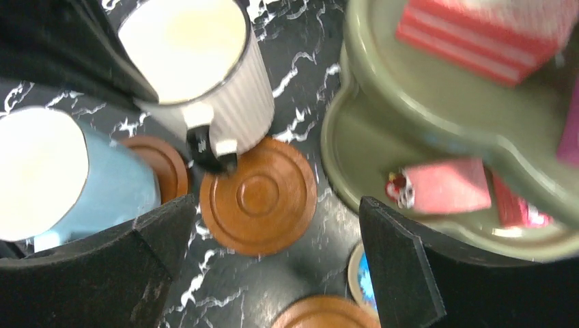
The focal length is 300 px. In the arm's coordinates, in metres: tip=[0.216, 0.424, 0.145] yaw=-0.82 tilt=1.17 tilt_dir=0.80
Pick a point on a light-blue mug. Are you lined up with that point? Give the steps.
Light-blue mug: pixel (79, 186)
Where the gripper would land if it went straight down: (297, 225)
Gap right in the image ≈ -0.117 m
Gap up in the image ≈ 0.014 m
Image right, in the arm's axes = (cos(yaw), sin(yaw)) = (cos(-0.82), sin(-0.82)) = (0.682, -0.731)
Image up, in the arm's axes = (-sin(yaw), cos(yaw)) = (0.731, 0.682)
Move = gap right × image right + gap up × image up = -0.117 × (0.682, -0.731) + 0.014 × (0.731, 0.682) = (-0.070, 0.095) m
New position = tip + move = (0.216, 0.424) + (-0.070, 0.095) = (0.146, 0.519) m
Length of the move = √((-0.070)² + 0.095²) = 0.118 m
Lined up (within 0.02 m)? 0.118 ≥ 0.02, so no
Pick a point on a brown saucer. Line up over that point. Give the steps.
Brown saucer: pixel (258, 203)
Where the gripper would land if it went straight down: (297, 225)
Gap right in the image ≈ -0.036 m
Gap up in the image ≈ 0.021 m
Image right, in the arm's axes = (cos(yaw), sin(yaw)) = (cos(-0.82), sin(-0.82)) = (0.682, -0.731)
Image up, in the arm's axes = (-sin(yaw), cos(yaw)) = (0.731, 0.682)
Move = gap right × image right + gap up × image up = -0.036 × (0.682, -0.731) + 0.021 × (0.731, 0.682) = (-0.009, 0.041) m
New position = tip + move = (0.216, 0.424) + (-0.009, 0.041) = (0.207, 0.465) m
Length of the move = √((-0.009)² + 0.041²) = 0.042 m
Lined up before moving (within 0.02 m)? 0.042 ≥ 0.02, so no
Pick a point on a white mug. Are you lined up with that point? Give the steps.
White mug: pixel (188, 37)
Where the gripper would land if it went straight down: (297, 225)
Gap right in the image ≈ -0.056 m
Gap up in the image ≈ 0.107 m
Image right, in the arm's axes = (cos(yaw), sin(yaw)) = (cos(-0.82), sin(-0.82)) = (0.682, -0.731)
Image up, in the arm's axes = (-sin(yaw), cos(yaw)) = (0.731, 0.682)
Move = gap right × image right + gap up × image up = -0.056 × (0.682, -0.731) + 0.107 × (0.731, 0.682) = (0.040, 0.114) m
New position = tip + move = (0.216, 0.424) + (0.040, 0.114) = (0.256, 0.538) m
Length of the move = √(0.040² + 0.114²) = 0.121 m
Lined up (within 0.02 m)? 0.121 ≥ 0.02, so no
